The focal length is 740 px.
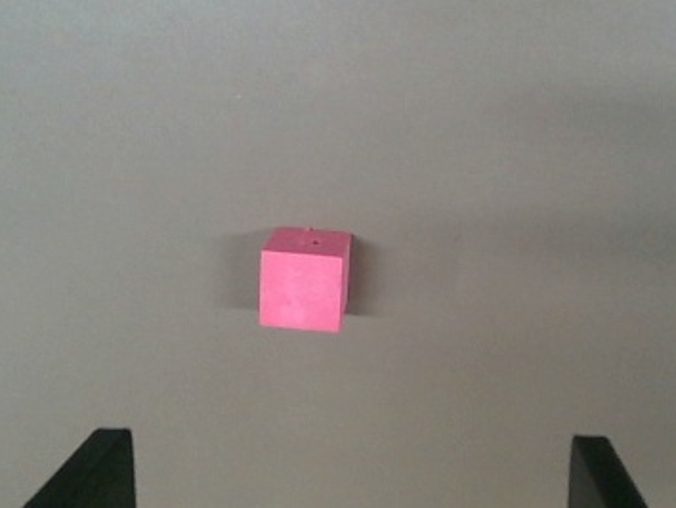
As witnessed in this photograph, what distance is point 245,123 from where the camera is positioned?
573mm

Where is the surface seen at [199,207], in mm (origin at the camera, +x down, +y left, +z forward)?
(-38, 109, 598)

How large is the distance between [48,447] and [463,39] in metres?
0.497

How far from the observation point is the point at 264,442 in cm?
65.8

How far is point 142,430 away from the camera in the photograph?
667 mm

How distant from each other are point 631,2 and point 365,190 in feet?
0.798

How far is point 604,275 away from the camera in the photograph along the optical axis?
0.581 meters

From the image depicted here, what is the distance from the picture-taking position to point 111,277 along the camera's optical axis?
62.4 cm

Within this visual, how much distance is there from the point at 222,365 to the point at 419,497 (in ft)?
0.679

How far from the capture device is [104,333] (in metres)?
0.641

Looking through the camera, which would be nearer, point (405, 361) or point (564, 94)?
point (564, 94)

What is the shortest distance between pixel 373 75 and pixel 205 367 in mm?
282

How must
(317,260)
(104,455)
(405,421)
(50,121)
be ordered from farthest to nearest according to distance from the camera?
(405,421), (50,121), (317,260), (104,455)

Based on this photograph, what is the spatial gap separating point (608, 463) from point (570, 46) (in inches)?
17.92

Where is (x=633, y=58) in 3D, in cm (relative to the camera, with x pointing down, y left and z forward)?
(-14.6, -22.0, 52.6)

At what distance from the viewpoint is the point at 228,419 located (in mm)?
655

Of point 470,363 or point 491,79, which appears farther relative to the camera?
point 470,363

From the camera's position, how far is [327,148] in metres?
0.572

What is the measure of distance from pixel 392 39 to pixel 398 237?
0.508ft

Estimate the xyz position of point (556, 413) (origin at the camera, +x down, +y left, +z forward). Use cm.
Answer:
(13.4, -18.5, 62.2)

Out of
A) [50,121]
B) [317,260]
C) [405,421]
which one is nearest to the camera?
[317,260]

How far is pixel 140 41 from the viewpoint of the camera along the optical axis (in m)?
0.561
